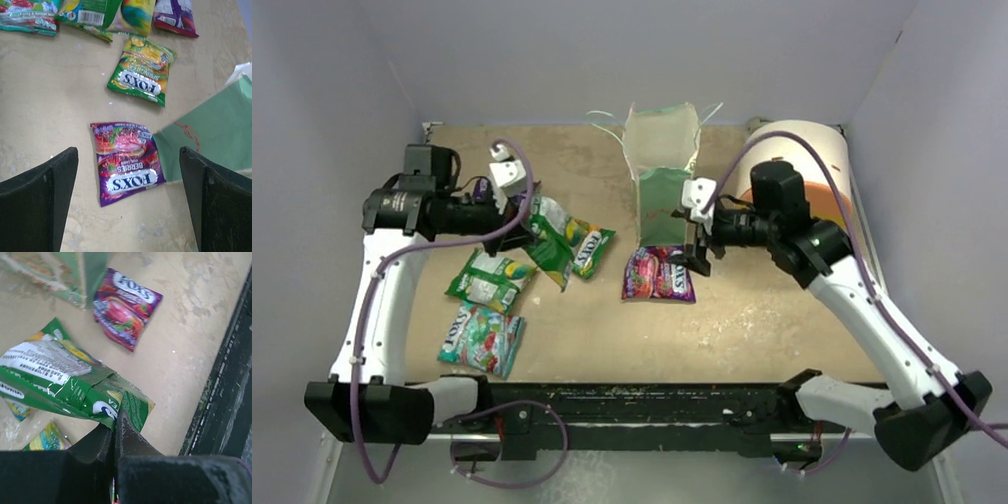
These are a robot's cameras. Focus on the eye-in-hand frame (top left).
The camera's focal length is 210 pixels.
Give the horizontal offset in the image from the fingertips to the purple packet at x=125, y=160. (in mm)
Answer:
left 7
From the fingertips, how far forward (along the gripper axis) is the purple packet at x=125, y=160 (mm)?
Answer:
119
